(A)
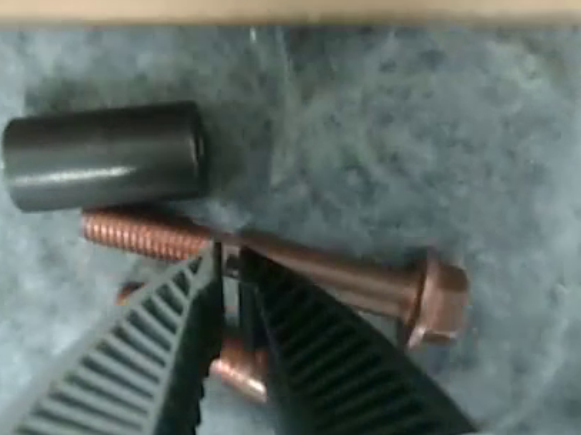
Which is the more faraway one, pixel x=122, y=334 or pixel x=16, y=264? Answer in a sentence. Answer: My answer is pixel x=16, y=264.
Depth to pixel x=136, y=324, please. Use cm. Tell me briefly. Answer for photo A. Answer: Maybe 10.7 centimetres.
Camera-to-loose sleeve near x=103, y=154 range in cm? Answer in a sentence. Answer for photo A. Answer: It's roughly 12.5 centimetres from the lens.
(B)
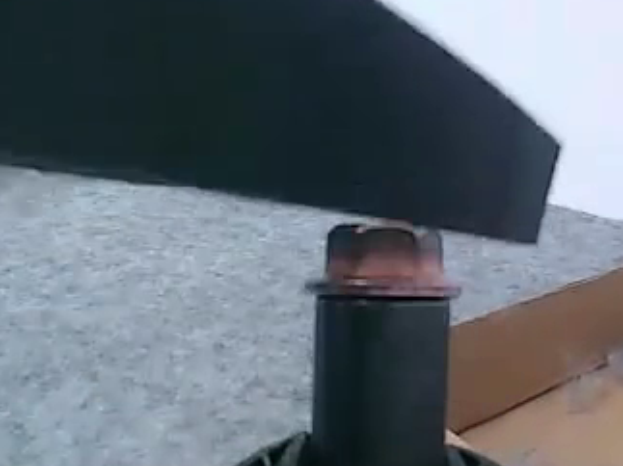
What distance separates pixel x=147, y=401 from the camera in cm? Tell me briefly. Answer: Looks like 30.0 centimetres.
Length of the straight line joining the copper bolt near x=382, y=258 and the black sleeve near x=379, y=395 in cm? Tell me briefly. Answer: 1.8 centimetres
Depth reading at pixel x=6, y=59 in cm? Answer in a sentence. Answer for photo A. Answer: That's 12.9 centimetres.
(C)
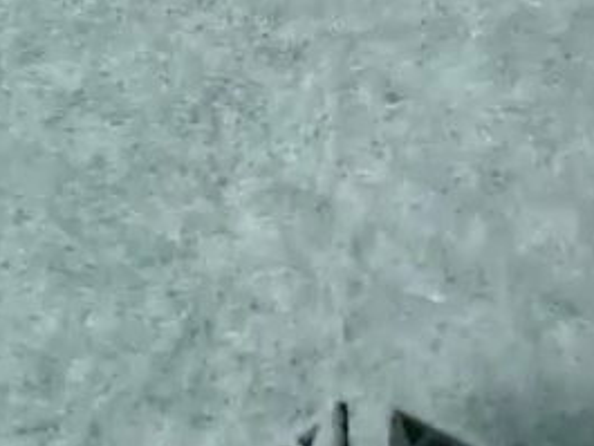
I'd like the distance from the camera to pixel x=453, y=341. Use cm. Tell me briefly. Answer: Roughly 17.1 centimetres.
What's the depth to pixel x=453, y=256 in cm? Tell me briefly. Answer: Roughly 17.7 centimetres from the viewpoint.
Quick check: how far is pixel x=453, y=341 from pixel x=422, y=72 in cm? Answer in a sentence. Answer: It's about 5.5 centimetres.
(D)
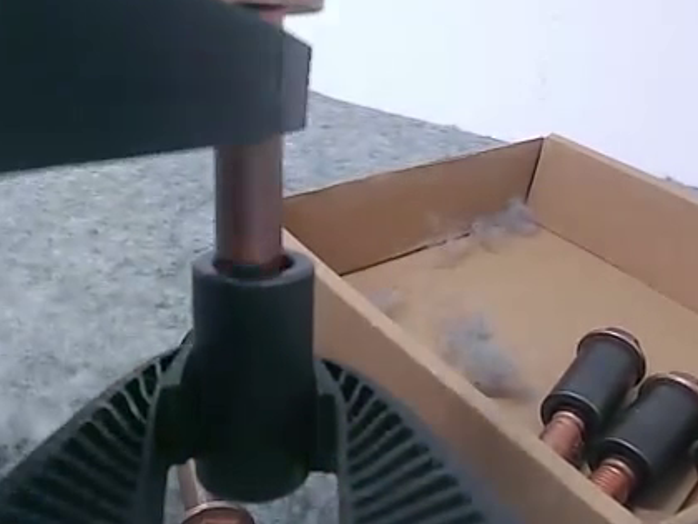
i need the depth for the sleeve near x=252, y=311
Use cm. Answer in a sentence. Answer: That's 10.8 centimetres.
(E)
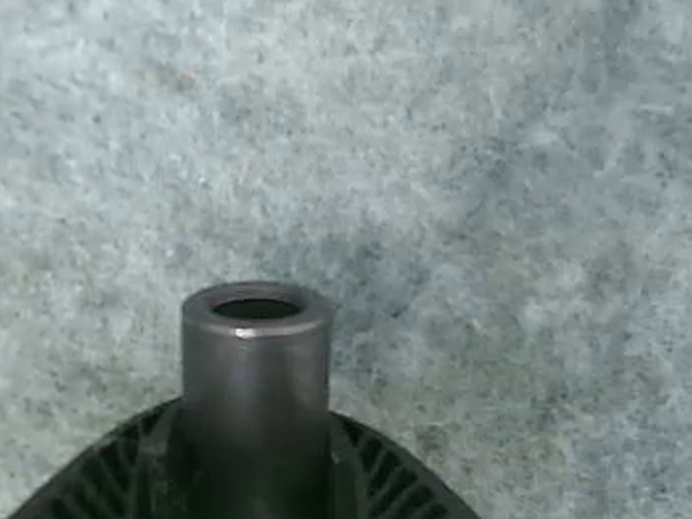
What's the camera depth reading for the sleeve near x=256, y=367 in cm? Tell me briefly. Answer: Maybe 10.8 centimetres.
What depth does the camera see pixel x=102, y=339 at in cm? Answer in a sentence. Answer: That's 13.2 centimetres.
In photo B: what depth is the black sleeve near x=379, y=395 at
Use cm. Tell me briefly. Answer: Roughly 11.0 centimetres.
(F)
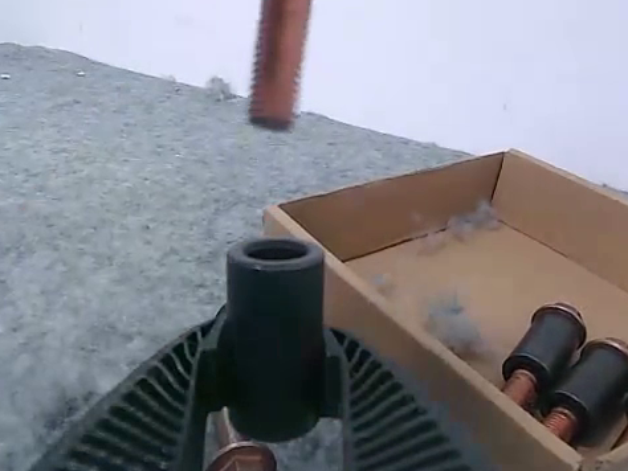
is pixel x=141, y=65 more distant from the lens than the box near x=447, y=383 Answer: Yes
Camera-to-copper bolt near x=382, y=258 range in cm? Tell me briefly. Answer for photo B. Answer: 11.1 centimetres.
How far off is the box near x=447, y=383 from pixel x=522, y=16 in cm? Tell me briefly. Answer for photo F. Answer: approx 30.5 centimetres
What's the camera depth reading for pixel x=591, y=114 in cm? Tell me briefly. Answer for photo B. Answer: 44.8 centimetres from the camera.
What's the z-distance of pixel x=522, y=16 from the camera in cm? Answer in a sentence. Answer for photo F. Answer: It's roughly 39.3 centimetres from the lens.
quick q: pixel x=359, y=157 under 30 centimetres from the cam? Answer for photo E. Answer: Yes
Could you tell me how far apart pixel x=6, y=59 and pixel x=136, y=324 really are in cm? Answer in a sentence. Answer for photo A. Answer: It's about 6.3 centimetres.
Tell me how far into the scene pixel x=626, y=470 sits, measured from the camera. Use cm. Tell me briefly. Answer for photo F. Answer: Maybe 16.1 centimetres.
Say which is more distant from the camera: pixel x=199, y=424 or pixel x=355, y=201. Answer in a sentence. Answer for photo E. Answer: My answer is pixel x=355, y=201.
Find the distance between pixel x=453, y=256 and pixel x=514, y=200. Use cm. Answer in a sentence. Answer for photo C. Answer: I get 1.5 centimetres.
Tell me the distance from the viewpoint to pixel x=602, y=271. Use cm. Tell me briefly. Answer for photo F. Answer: Looks like 29.5 centimetres.
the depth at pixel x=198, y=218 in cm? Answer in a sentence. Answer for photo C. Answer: Its depth is about 19.0 centimetres.
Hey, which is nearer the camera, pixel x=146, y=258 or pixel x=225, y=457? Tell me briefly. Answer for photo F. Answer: Closer: pixel x=225, y=457
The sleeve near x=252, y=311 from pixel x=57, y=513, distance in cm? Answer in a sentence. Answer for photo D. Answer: I'd say 3.6 centimetres.
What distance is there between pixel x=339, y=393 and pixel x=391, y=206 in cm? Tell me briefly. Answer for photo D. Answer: 19.4 centimetres
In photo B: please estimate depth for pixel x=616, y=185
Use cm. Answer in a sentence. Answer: It's 45.0 centimetres away.
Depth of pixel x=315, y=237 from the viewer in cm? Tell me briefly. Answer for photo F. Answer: Roughly 28.4 centimetres.
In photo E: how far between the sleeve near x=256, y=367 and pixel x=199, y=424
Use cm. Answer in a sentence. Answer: They're about 1.2 centimetres apart.
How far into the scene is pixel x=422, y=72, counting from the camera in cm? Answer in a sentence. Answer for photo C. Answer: Its depth is about 19.4 centimetres.
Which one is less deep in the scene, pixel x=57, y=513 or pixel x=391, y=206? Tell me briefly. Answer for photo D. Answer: Pixel x=57, y=513, I think.
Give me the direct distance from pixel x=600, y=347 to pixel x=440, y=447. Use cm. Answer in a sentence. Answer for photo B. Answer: They're about 22.1 centimetres apart.
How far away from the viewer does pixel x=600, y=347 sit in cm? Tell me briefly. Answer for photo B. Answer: Looks like 31.5 centimetres.
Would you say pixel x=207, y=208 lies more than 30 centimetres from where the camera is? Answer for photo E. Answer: No
